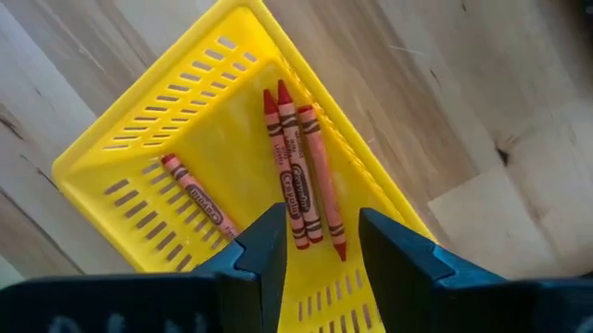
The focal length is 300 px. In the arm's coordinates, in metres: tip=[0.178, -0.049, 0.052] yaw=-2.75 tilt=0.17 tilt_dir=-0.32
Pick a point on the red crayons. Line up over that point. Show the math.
Red crayons: at (298, 176)
Going straight down, the gripper lands at: (335, 173)
Offset right in the image ≈ -0.019 m
Offset up in the image ≈ -0.001 m
Image right, in the arm's axes = (cos(yaw), sin(yaw)) = (cos(-2.75), sin(-2.75)) = (-0.924, -0.382)
Image up, in the arm's axes = (-sin(yaw), cos(yaw)) = (0.382, -0.924)
Move = offset right × image right + offset up × image up = -0.019 × (-0.924, -0.382) + (-0.001) × (0.382, -0.924) = (0.017, 0.008) m
Goal = tip + move = (0.178, -0.049) + (0.017, 0.008) = (0.195, -0.041) m
Distance to move = √(0.017² + 0.008²) = 0.019 m
Lined up before the move (within 0.02 m)? 0.019 < 0.02, so yes
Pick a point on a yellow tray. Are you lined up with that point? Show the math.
Yellow tray: at (139, 139)
Going straight down, the gripper lands at: (335, 173)
Offset right in the image ≈ -0.093 m
Offset up in the image ≈ 0.021 m
Image right, in the arm's axes = (cos(yaw), sin(yaw)) = (cos(-2.75), sin(-2.75)) = (-0.924, -0.382)
Image up, in the arm's axes = (-sin(yaw), cos(yaw)) = (0.382, -0.924)
Move = offset right × image right + offset up × image up = -0.093 × (-0.924, -0.382) + 0.021 × (0.382, -0.924) = (0.094, 0.016) m
Goal = tip + move = (0.178, -0.049) + (0.094, 0.016) = (0.272, -0.033) m
Distance to move = √(0.094² + 0.016²) = 0.095 m
Lined up (within 0.02 m)? 0.095 ≥ 0.02, so no
